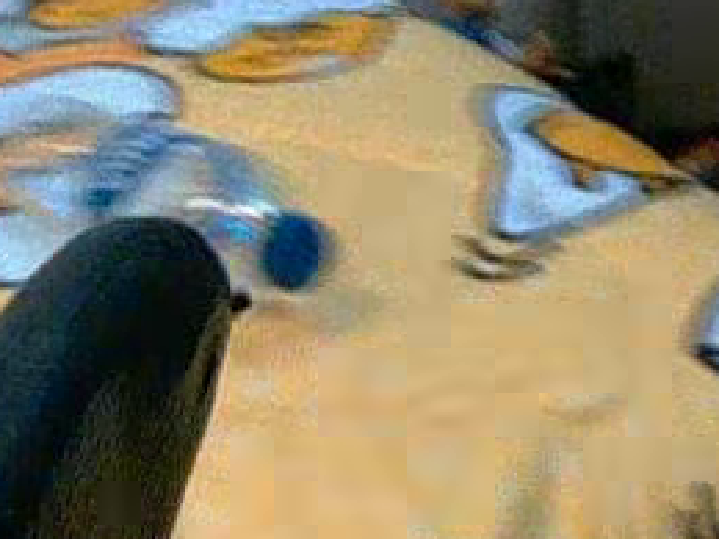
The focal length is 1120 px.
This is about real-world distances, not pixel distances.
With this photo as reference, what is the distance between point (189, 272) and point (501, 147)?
465 millimetres

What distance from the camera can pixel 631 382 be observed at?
0.405 m

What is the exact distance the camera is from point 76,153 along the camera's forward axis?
1.915 ft

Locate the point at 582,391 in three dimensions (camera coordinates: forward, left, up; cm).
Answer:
(40.3, -8.1, -4.4)

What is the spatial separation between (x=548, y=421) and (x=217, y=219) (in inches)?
5.95

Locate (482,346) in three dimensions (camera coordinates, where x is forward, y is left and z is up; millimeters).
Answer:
(424, -47, -29)

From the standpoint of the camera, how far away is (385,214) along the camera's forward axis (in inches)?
19.93

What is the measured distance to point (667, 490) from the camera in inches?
14.90

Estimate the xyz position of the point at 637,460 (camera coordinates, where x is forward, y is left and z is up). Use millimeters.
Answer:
(384, -96, -66)

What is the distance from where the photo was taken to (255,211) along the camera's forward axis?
0.441m

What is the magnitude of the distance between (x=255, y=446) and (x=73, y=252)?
30.3cm

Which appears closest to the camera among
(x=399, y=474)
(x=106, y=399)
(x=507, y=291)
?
(x=106, y=399)

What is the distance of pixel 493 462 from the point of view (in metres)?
0.379

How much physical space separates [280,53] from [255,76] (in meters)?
0.038

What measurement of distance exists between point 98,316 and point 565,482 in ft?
1.031

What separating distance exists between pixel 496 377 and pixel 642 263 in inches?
3.72

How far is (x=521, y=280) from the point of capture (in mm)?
457

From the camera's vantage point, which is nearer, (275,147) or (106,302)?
(106,302)

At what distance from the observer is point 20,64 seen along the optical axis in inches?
28.32

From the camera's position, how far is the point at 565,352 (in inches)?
16.47

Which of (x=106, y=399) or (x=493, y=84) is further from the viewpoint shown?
(x=493, y=84)

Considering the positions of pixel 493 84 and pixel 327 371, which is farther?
pixel 493 84

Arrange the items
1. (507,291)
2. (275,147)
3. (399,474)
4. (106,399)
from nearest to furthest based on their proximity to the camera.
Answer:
(106,399) < (399,474) < (507,291) < (275,147)
